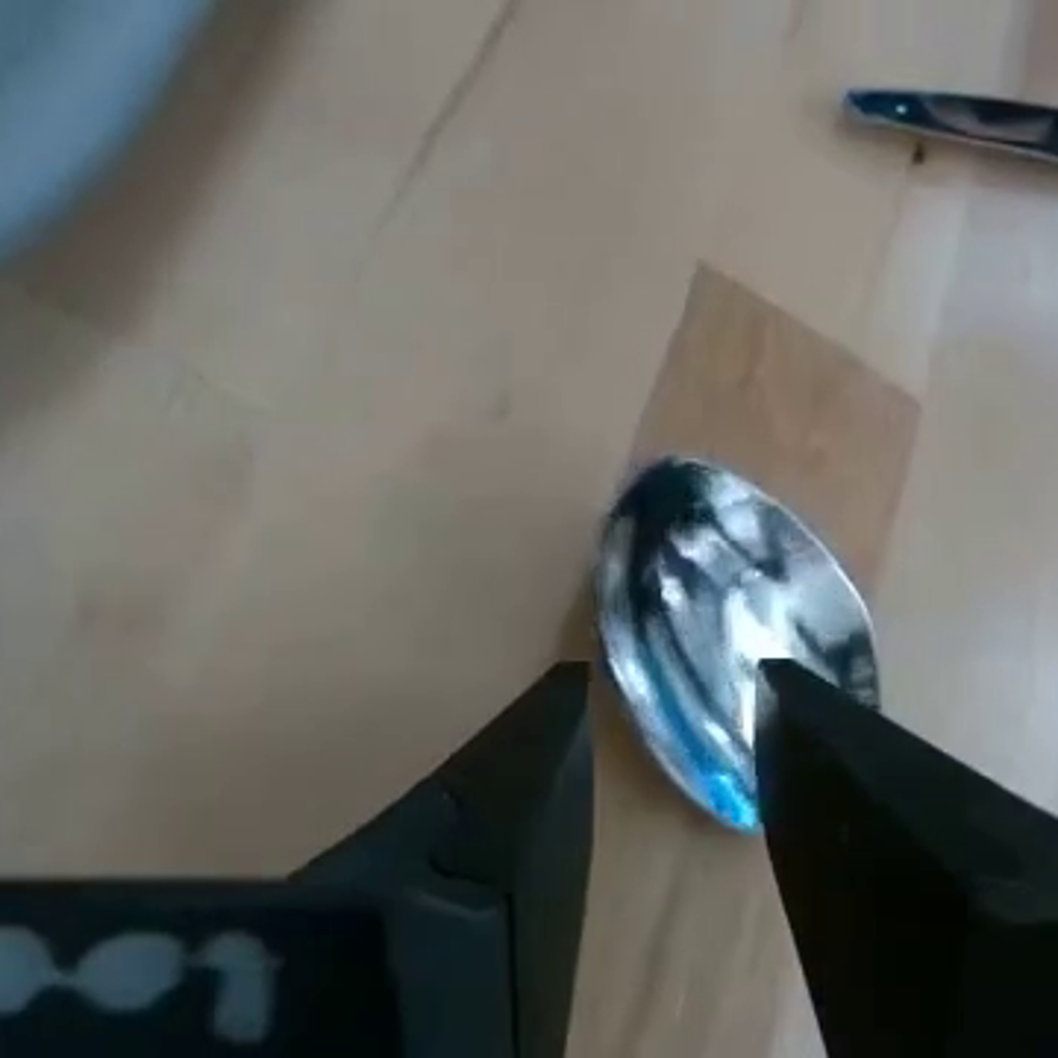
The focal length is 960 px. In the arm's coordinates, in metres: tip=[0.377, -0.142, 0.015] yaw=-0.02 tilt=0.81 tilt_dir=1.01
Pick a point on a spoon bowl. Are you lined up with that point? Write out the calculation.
Spoon bowl: at (733, 612)
Where the gripper would land if lowered vertically: (644, 715)
Offset right in the picture ~ 0.014 m
Offset up in the picture ~ 0.014 m
Picture right, in the arm's axes = (cos(yaw), sin(yaw)) = (cos(-0.02), sin(-0.02)) = (1.000, -0.020)
Picture up, in the arm's axes = (-sin(yaw), cos(yaw)) = (0.020, 1.000)
Move = offset right * picture right + offset up * picture up = 0.014 * (1.000, -0.020) + 0.014 * (0.020, 1.000) = (0.014, 0.014) m
New position = tip + move = (0.377, -0.142) + (0.014, 0.014) = (0.391, -0.128) m
Distance to move = sqrt(0.014**2 + 0.014**2) = 0.01980 m
Lined up (within 0.02 m)? 0.01980 < 0.02, so yes
